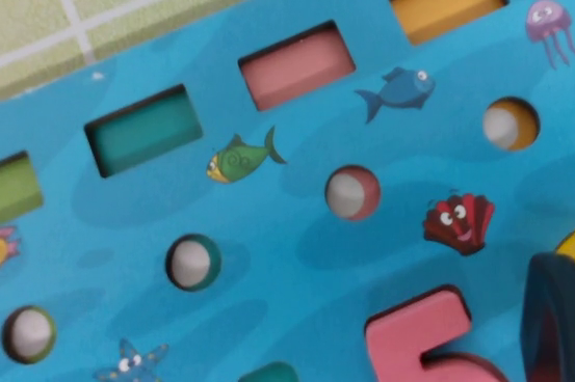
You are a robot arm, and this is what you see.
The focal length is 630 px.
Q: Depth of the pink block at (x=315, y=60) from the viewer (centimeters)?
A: 15.9 cm
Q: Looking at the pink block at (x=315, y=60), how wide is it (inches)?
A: 0.5 in
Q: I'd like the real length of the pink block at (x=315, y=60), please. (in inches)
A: 1.1 in
